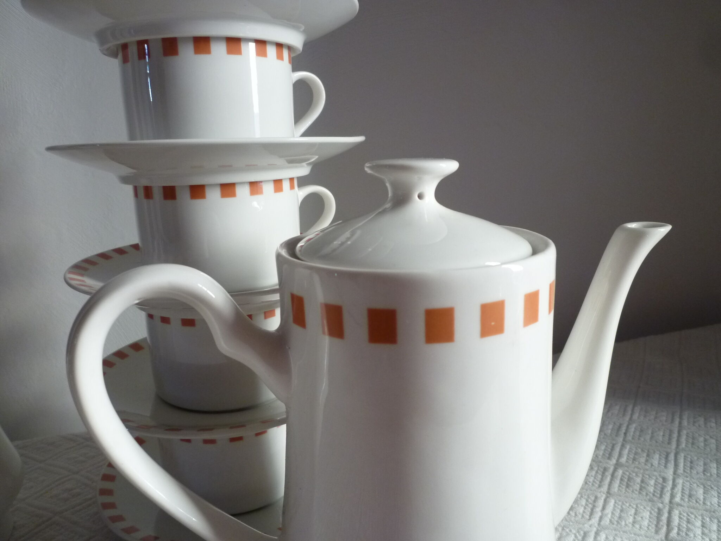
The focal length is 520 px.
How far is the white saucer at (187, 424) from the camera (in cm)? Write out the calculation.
Edge pixels: (106, 355), (268, 429)
Actual span ≈ 10.0 cm
Apparent span = √((268 - 106)² + (429 - 355)²) = 178 px
Depth = focal length × actual span / apparent span = 520 × 10.0 / 178 = 29.2 cm
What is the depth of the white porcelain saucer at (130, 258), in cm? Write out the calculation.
Edge pixels: (79, 260), (274, 300)
Actual span ≈ 10.8 cm
Apparent span = √((274 - 79)² + (300 - 260)²) = 199 px
Depth = focal length × actual span / apparent span = 520 × 10.8 / 199 = 28.2 cm
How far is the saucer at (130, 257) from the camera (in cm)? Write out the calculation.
Edge pixels: (80, 259), (277, 300)
Actual span ≈ 10.9 cm
Apparent span = √((277 - 80)² + (300 - 259)²) = 201 px
Depth = focal length × actual span / apparent span = 520 × 10.9 / 201 = 28.2 cm
